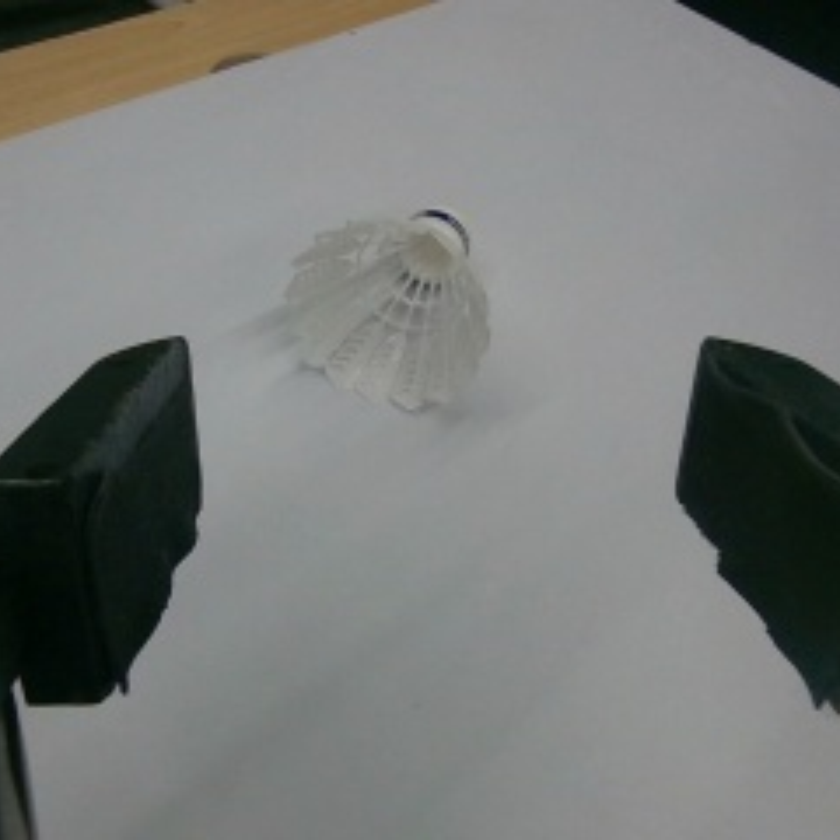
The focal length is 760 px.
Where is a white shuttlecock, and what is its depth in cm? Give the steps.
Pixel: (386, 299)
Edges: (361, 221), (417, 409)
Span in pixels = √((417 - 361)² + (409 - 221)²) = 196 px
Physical span ≈ 6.3 cm
Distance from the camera = focal length × physical span / span in pixels = 760 × 6.3 / 196 = 24.4 cm
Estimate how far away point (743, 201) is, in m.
0.348
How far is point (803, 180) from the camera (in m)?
0.364
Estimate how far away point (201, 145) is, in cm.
32.7
